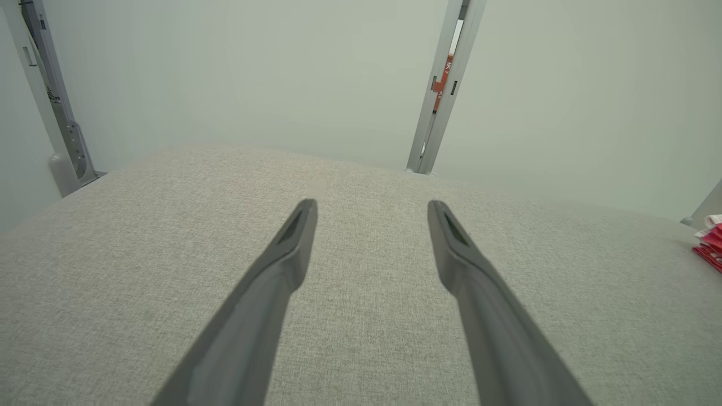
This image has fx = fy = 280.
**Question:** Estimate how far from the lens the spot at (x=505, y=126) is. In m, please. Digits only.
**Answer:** 0.743

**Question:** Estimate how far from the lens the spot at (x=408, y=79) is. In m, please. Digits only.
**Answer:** 0.695

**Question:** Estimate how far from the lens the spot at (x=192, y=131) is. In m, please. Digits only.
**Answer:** 0.780

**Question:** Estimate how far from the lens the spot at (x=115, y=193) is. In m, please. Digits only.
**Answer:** 0.314

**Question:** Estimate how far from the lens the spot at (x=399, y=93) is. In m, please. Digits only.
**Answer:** 0.714

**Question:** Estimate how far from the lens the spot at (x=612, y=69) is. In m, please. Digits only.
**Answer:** 0.664

